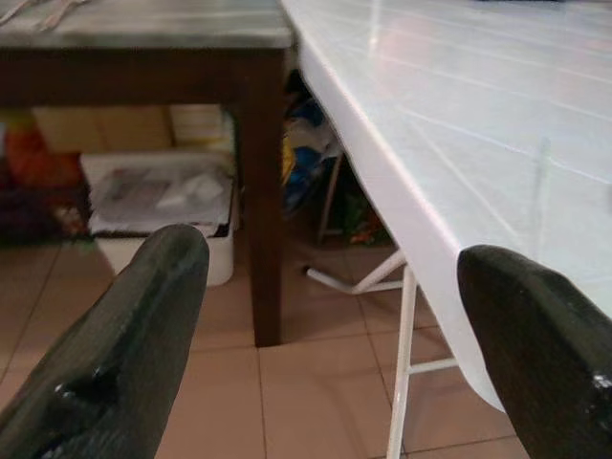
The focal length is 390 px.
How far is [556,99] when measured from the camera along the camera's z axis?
31.7 cm

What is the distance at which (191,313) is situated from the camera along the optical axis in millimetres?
88

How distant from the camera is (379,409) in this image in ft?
2.75

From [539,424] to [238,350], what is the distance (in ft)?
3.02

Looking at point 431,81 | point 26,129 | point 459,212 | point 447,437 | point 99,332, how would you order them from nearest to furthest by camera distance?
point 99,332
point 459,212
point 431,81
point 447,437
point 26,129

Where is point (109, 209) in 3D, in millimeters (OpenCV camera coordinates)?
(-464, -42, 895)

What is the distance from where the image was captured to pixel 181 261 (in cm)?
8.1

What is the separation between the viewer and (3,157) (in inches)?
40.38

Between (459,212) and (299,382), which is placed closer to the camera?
(459,212)

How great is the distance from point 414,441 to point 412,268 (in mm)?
729

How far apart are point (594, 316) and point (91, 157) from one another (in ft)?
3.74

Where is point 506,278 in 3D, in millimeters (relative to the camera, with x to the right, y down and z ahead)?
(41, 11, 80)

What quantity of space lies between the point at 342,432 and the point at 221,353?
0.33 meters

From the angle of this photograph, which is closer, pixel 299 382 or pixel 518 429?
pixel 518 429

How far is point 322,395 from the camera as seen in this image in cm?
85.4

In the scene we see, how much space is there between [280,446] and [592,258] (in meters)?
0.77

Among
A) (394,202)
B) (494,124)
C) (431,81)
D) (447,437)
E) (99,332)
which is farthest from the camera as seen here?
(447,437)

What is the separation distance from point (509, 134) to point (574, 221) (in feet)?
0.31

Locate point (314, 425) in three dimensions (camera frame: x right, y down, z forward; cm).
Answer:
(0.9, 41.3, 81.0)

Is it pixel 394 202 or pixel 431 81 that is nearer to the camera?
pixel 394 202

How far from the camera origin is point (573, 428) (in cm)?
6.1

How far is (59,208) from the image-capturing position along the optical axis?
1116 mm

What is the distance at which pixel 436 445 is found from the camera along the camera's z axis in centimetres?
79.3
